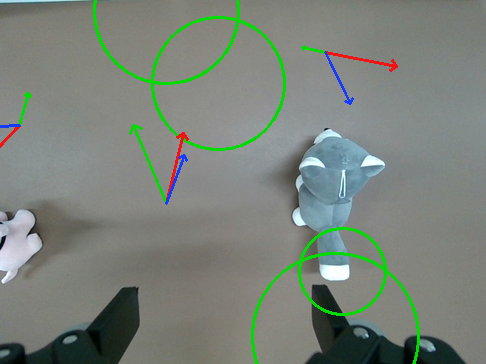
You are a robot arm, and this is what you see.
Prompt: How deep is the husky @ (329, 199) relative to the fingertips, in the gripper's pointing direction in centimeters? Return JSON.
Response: {"estimate_cm": 33.8}

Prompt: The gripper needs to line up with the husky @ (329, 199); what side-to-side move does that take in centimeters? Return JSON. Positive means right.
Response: {"right_cm": 15.9}

